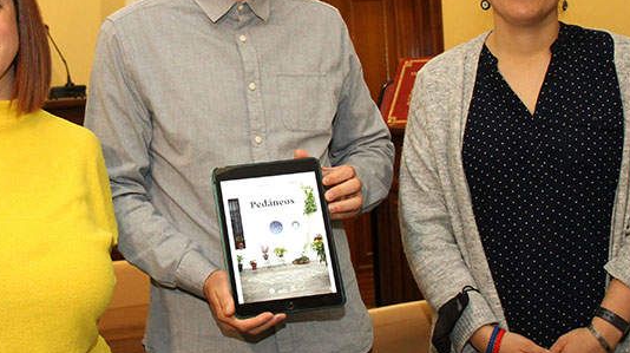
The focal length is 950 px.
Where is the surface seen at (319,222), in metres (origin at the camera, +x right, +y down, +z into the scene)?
(0.01, 0.08, 1.58)

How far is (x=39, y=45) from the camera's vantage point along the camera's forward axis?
1493 mm

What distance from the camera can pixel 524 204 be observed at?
175cm

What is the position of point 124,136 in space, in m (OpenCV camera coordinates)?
(-0.34, -0.07, 1.66)

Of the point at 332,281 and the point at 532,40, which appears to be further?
the point at 532,40

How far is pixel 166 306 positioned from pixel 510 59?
81 centimetres

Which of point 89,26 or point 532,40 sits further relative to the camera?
point 89,26

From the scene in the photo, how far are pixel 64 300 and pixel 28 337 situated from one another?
0.24ft

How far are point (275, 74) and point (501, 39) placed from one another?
1.52 feet

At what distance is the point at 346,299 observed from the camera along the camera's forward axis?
67.7 inches

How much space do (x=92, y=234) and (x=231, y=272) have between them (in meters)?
0.23

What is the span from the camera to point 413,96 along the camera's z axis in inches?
75.3

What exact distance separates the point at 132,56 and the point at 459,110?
2.04ft

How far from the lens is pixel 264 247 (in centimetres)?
154

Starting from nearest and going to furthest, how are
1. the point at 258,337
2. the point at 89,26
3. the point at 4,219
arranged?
the point at 4,219 < the point at 258,337 < the point at 89,26

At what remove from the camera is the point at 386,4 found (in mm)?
7470

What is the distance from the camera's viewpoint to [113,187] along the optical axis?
1.65 m

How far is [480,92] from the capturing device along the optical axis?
1840 mm

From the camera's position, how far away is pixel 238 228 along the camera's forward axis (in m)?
1.54

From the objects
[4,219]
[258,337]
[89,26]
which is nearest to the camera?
[4,219]

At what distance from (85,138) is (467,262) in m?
0.74

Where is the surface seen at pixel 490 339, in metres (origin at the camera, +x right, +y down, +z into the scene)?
(0.30, 0.28, 1.71)
